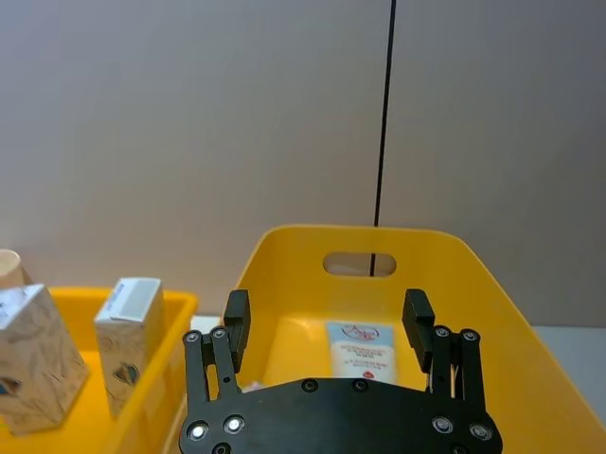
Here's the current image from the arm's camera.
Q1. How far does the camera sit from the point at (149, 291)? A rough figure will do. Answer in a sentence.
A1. The depth of the point at (149, 291) is 12 in.

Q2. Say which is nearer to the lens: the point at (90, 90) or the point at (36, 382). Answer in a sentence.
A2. Between the point at (90, 90) and the point at (36, 382), the one that comes first in depth is the point at (36, 382).

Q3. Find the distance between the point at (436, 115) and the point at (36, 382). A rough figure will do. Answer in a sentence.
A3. The point at (436, 115) and the point at (36, 382) sit about 16 in from each other.

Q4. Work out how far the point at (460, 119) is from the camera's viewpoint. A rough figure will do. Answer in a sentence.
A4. The distance between the lens and the point at (460, 119) is 14 in.

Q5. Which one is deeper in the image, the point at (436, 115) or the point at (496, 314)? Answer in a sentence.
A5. For the point at (496, 314) versus the point at (436, 115), the deeper object is the point at (436, 115).

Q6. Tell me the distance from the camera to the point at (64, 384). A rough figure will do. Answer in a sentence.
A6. In camera coordinates, the point at (64, 384) has a depth of 12 in.

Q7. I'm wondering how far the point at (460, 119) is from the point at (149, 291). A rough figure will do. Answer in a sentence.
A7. The distance from the point at (149, 291) to the point at (460, 119) is 13 in.

